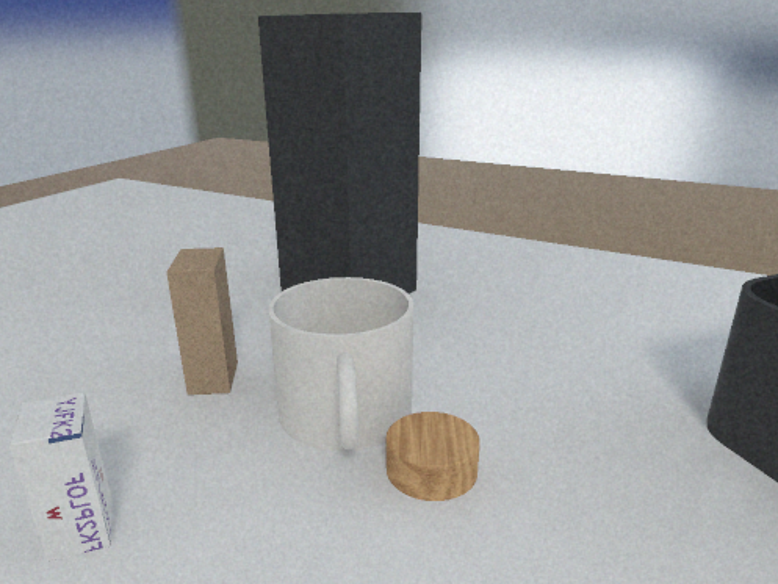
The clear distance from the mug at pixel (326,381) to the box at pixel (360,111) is 9.2 cm.
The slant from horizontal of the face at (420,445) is 0 deg.
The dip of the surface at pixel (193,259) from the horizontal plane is 0 deg.
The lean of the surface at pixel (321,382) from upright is 0 deg.
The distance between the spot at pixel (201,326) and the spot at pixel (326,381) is 11.0 cm.
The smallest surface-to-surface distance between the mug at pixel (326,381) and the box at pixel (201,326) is 4.1 cm.
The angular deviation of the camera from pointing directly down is 67 deg.
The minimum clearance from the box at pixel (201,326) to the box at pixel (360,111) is 10.9 cm.
